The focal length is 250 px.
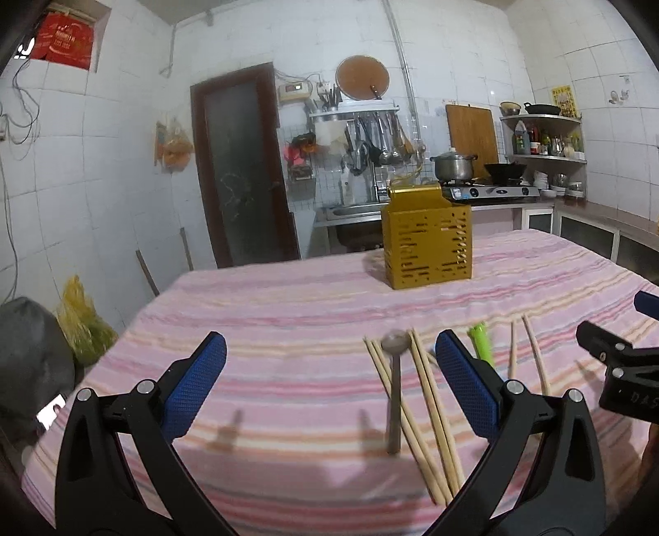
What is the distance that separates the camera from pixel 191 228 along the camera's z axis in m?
1.732

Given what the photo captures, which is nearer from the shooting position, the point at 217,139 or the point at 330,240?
the point at 330,240

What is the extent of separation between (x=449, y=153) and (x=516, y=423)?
4.975 feet

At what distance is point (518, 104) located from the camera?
4.217 feet

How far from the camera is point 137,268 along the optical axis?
117.1cm

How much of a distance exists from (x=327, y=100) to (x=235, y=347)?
63.90 inches

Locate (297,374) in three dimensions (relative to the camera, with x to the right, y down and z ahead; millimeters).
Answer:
(-34, 120, 254)

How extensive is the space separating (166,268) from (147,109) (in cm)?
116.1

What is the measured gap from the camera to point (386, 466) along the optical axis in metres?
0.139

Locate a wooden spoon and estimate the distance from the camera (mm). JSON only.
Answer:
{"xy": [394, 396], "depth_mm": 203}

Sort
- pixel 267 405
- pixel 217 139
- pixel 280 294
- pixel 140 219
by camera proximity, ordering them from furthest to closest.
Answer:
pixel 217 139
pixel 140 219
pixel 280 294
pixel 267 405

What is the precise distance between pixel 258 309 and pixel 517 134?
7.072 ft

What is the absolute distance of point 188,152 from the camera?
152.2 cm

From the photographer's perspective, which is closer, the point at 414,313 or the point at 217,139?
the point at 414,313

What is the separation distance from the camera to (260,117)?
1.494 m

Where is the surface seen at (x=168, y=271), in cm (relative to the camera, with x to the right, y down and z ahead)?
(-109.8, 6.1, 148.9)

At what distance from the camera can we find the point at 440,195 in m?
0.446

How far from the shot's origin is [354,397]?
0.708ft
